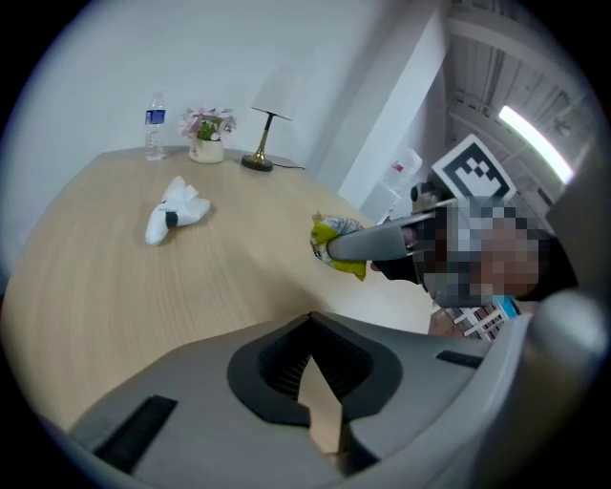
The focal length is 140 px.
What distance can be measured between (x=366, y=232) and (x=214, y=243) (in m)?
0.209

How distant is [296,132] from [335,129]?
0.325 metres

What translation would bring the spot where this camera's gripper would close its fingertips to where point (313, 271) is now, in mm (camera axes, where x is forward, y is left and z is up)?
(127, -2, 3)

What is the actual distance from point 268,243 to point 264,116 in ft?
2.369

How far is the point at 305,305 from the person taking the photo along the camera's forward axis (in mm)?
186

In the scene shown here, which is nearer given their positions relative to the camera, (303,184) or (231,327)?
(231,327)

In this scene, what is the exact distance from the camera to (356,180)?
1.027m

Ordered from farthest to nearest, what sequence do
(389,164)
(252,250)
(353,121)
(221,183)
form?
1. (389,164)
2. (353,121)
3. (221,183)
4. (252,250)

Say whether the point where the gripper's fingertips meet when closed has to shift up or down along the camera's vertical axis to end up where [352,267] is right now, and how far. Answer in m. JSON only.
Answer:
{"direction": "up", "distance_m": 0.027}

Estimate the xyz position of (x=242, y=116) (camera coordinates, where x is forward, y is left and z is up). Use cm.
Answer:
(50.8, 30.7, 58.5)

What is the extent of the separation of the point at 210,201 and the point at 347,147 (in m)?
0.949

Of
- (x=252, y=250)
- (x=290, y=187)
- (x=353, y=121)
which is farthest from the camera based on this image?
(x=353, y=121)

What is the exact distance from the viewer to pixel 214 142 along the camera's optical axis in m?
0.351

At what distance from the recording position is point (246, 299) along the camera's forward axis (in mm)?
160

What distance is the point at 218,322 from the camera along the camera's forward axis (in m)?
0.127

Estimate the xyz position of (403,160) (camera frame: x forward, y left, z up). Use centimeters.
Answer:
(117.6, -95.5, 80.8)

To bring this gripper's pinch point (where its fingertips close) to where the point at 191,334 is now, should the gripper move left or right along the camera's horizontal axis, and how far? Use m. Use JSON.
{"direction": "left", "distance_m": 0.124}

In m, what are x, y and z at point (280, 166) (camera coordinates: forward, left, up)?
(0.638, 0.132, 0.359)

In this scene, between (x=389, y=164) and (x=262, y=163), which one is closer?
(x=262, y=163)

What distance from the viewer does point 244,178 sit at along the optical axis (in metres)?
0.403

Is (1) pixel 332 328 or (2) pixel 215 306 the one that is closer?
(1) pixel 332 328

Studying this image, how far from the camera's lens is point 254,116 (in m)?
0.540

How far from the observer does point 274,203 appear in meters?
0.352

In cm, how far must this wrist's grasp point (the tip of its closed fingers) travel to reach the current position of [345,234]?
6.9

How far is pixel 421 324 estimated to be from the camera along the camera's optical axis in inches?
9.28

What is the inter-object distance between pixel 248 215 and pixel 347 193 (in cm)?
97.0

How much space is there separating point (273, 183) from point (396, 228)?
16.80 inches
